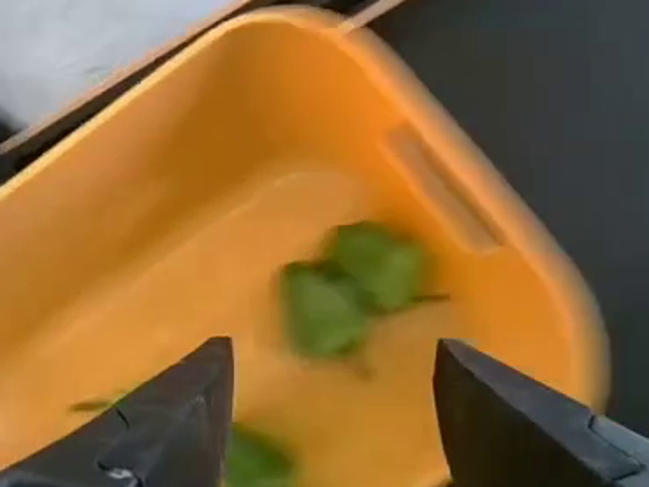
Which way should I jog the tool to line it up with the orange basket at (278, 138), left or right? left
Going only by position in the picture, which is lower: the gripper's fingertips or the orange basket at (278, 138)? the gripper's fingertips
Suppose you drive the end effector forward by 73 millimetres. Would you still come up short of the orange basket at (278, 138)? yep
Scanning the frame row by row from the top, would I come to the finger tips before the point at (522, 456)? yep
